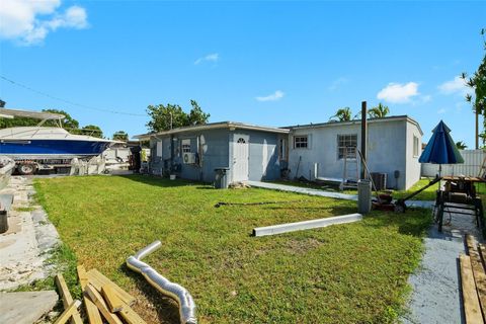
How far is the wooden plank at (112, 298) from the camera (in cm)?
245.3
